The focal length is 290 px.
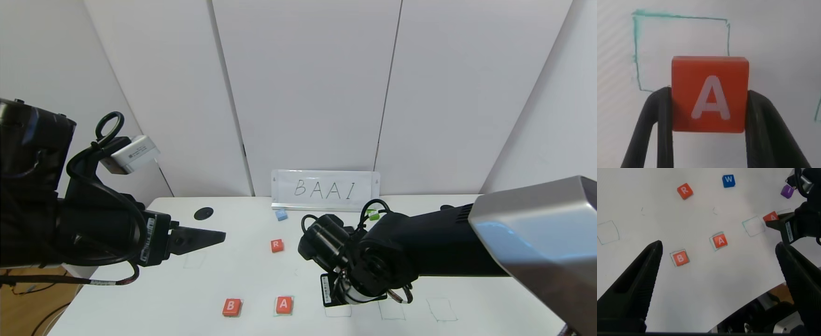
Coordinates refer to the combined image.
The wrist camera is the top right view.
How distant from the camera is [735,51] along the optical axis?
18.3cm

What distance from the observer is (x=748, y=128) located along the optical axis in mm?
110

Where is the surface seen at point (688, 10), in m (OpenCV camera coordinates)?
(-0.013, -0.043, 0.174)

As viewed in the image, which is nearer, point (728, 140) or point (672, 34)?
point (672, 34)

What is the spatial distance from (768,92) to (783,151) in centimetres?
10.0

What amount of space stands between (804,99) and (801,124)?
0.02 m

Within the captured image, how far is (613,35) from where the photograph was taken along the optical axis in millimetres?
174

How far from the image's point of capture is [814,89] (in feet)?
0.63

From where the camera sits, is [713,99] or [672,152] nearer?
[672,152]

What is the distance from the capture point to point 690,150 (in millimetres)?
199

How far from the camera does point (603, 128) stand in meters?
0.19

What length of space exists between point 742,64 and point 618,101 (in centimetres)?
10.4

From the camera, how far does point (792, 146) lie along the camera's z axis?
0.09 metres

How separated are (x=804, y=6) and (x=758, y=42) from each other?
1.28 inches

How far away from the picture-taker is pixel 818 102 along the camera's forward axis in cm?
19.6

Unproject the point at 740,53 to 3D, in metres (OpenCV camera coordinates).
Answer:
(0.019, -0.018, 0.183)
